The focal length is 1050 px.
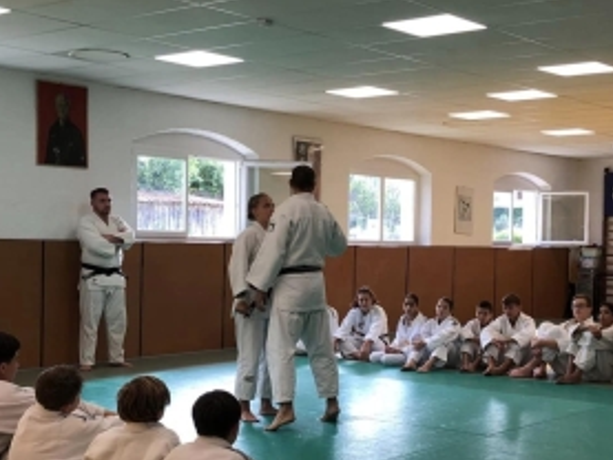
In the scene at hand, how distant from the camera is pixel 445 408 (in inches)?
303

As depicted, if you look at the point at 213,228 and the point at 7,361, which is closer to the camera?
the point at 7,361

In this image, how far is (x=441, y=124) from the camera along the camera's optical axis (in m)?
13.7

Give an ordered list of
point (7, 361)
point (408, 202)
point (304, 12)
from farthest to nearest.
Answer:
point (408, 202) → point (304, 12) → point (7, 361)

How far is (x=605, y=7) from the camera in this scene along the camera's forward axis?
23.0ft

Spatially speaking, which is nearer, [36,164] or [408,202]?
[36,164]

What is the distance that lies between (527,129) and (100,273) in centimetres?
673

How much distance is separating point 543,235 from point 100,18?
1133 centimetres

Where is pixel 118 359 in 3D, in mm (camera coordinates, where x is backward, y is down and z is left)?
(-9871, 1228, 1782)

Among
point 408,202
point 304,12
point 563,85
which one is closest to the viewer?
point 304,12

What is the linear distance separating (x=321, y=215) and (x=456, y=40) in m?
2.27

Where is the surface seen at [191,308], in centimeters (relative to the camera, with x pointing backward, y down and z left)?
(-1110, 84, 122)

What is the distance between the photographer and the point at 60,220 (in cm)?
1011

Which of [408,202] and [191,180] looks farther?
[408,202]

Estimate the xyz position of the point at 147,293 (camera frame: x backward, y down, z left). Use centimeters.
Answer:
(-1064, 64, 162)

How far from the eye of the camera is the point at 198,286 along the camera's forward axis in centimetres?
1116

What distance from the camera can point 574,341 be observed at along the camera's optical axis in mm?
9467

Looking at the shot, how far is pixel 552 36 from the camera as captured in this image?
799 centimetres

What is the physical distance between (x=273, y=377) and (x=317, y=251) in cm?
87

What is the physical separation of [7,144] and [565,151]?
10.3 metres

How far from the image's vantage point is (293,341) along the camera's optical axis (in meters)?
6.65

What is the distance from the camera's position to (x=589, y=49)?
8483 mm

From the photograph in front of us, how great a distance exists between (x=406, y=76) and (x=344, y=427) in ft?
14.0
